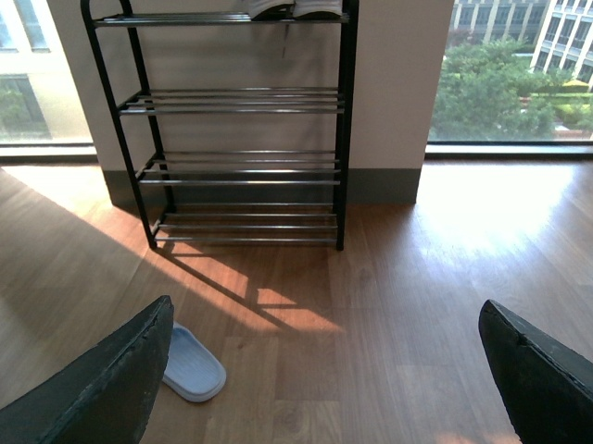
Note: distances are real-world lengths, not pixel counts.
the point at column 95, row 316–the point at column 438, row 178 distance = 113.5 cm.
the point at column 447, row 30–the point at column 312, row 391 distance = 88.1 cm.
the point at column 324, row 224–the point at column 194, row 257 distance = 37.1 cm.
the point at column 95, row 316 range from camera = 77.6 cm.
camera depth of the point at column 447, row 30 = 89.5 cm.
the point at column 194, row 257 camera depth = 93.6 cm.
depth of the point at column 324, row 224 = 105.6 cm.
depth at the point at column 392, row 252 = 95.1 cm.
